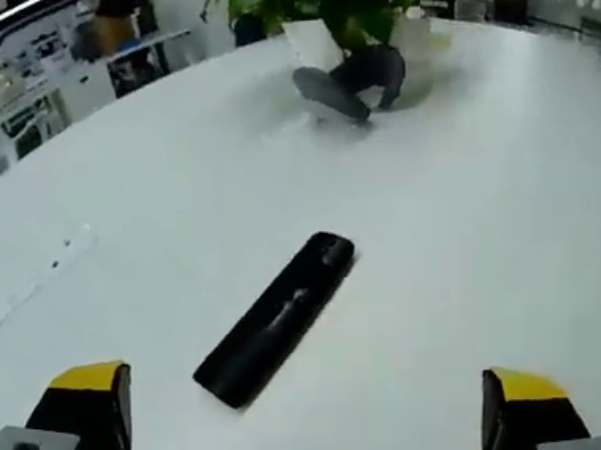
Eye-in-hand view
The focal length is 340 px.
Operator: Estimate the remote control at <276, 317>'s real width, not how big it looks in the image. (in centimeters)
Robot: Close to 4.1 cm.
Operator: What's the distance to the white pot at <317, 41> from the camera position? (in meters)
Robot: Roughly 0.504 m.
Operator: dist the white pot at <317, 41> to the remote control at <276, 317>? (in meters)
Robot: roughly 0.446 m
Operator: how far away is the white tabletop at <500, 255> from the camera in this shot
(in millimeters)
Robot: Around 242 mm.
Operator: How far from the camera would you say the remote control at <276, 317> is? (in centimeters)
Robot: That's 21.7 cm.
